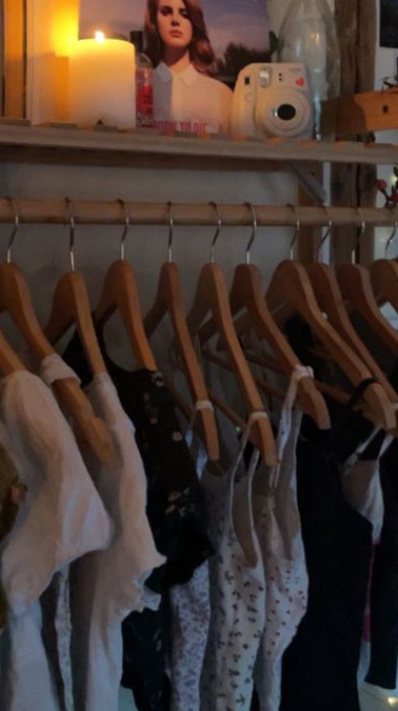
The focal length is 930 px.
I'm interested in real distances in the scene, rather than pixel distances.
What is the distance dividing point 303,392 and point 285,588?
268 millimetres

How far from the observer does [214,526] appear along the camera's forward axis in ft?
4.41

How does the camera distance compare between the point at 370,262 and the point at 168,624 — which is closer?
the point at 168,624

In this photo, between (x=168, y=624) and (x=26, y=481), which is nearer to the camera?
(x=26, y=481)

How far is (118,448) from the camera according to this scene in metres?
1.15

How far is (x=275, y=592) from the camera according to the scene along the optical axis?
4.32 ft

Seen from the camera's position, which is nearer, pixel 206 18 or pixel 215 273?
pixel 215 273

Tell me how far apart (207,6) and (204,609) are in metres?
1.03

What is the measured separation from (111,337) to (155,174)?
0.31 meters

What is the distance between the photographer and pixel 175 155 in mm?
1393

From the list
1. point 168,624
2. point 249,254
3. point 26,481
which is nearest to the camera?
point 26,481

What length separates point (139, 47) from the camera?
1569 mm

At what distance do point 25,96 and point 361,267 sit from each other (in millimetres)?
594

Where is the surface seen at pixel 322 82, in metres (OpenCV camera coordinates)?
(0.22, -0.49, 1.64)

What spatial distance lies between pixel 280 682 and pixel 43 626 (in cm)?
39

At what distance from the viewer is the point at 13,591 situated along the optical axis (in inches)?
41.7

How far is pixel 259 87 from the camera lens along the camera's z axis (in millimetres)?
1516

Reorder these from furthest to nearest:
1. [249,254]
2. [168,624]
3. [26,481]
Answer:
[249,254] → [168,624] → [26,481]

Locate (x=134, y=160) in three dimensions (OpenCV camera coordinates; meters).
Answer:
(-0.11, -0.34, 1.58)

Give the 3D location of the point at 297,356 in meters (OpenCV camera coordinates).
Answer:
(0.16, 0.00, 1.49)

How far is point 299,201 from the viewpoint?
1.80 metres

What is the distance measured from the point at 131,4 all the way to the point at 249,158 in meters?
0.39

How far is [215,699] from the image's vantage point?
1.36 m
